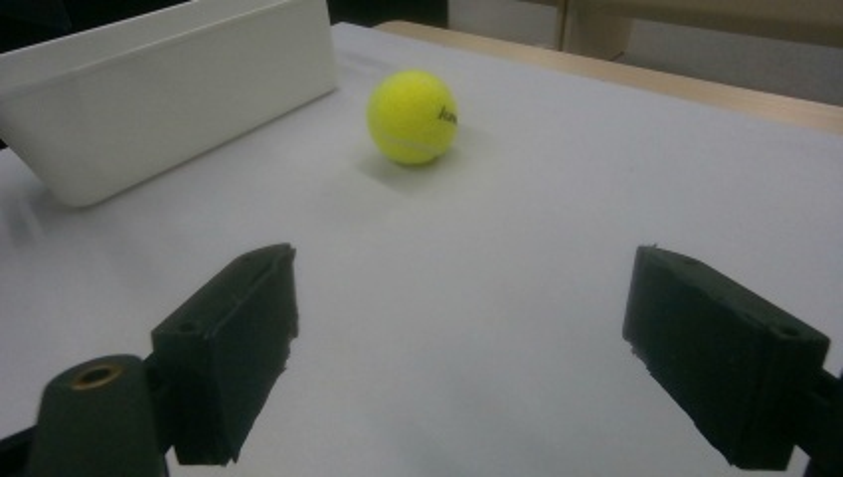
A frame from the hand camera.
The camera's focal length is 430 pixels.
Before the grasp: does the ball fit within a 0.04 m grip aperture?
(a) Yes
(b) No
(b)

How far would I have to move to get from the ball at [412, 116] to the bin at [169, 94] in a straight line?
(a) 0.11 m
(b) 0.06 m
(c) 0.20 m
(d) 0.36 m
(c)

